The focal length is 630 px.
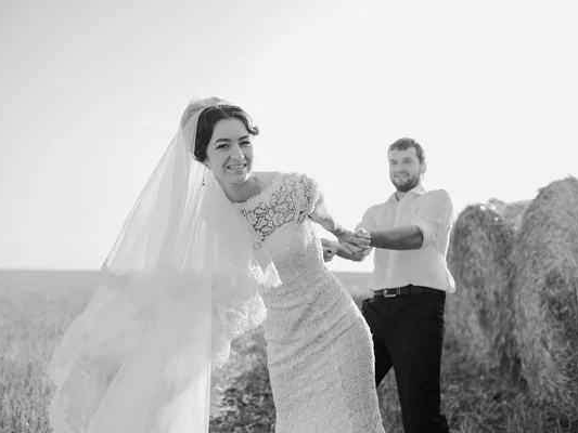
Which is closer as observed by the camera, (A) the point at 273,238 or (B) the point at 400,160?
(A) the point at 273,238

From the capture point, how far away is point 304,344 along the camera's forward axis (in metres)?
2.86

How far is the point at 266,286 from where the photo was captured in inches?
108

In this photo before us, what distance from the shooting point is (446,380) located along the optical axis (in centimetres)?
613

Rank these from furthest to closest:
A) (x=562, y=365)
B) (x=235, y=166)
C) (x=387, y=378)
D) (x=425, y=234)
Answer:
(x=387, y=378), (x=562, y=365), (x=425, y=234), (x=235, y=166)

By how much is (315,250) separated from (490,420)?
314 centimetres

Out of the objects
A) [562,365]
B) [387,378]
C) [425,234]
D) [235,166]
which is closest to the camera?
[235,166]

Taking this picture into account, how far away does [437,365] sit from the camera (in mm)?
3654

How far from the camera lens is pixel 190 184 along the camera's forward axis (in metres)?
2.83

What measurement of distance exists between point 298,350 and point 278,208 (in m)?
0.67

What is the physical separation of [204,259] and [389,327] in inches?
61.7

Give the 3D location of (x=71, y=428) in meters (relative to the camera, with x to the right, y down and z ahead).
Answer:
(-0.93, 0.90, 2.67)

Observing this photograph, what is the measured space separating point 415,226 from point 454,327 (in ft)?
12.2

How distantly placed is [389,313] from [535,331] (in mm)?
2155

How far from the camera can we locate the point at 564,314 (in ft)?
16.5

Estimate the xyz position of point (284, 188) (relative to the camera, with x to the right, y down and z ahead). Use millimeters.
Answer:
(-19, -123, 2791)

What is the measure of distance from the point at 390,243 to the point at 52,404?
1945mm

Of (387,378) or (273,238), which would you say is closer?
(273,238)

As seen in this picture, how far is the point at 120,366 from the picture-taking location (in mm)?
2656

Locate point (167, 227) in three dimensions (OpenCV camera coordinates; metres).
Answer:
(-0.53, 0.05, 2.72)

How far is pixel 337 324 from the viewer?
2.86 metres

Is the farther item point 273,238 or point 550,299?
point 550,299

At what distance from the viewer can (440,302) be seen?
3.85 meters
